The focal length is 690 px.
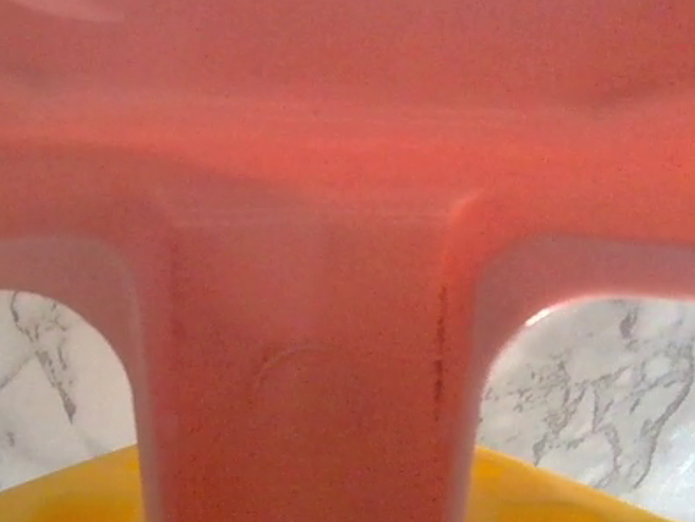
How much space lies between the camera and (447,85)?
8.2cm

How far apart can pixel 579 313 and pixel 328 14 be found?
6.8 centimetres

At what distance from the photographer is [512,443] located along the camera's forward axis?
136 millimetres

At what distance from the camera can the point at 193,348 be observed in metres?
0.054

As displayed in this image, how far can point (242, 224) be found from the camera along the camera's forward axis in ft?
0.170

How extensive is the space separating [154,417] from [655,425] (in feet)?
0.374

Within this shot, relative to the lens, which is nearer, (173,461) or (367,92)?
(173,461)

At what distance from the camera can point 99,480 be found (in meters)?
0.073

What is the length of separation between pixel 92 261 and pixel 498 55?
0.177ft

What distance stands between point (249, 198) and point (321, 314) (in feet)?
0.035

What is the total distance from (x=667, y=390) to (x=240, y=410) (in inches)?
4.06

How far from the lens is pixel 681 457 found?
145 mm

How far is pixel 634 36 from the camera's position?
0.081m

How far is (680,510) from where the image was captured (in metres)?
0.156

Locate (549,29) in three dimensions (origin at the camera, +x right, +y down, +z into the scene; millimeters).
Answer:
(23, -27, 81)

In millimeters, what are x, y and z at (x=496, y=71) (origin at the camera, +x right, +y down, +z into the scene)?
(17, -22, 82)

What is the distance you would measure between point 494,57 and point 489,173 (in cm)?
2.7

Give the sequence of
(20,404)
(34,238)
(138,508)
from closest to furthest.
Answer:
(34,238)
(138,508)
(20,404)

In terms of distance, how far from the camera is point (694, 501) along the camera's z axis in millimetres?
155

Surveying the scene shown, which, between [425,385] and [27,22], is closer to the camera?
[425,385]

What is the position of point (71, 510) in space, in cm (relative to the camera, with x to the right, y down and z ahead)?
(-2.8, 2.6, 6.9)

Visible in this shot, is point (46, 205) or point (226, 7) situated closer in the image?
point (46, 205)

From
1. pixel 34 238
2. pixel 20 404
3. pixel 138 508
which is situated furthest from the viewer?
pixel 20 404
